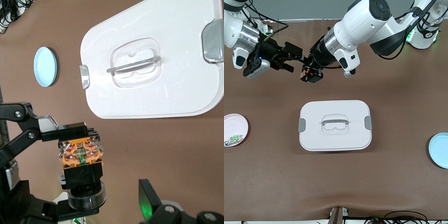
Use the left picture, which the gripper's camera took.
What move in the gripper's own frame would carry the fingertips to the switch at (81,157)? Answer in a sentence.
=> Measured from the fingertips in the gripper frame, the switch at (81,157) lies 0.1 cm left, 2.7 cm up and 1.1 cm back.
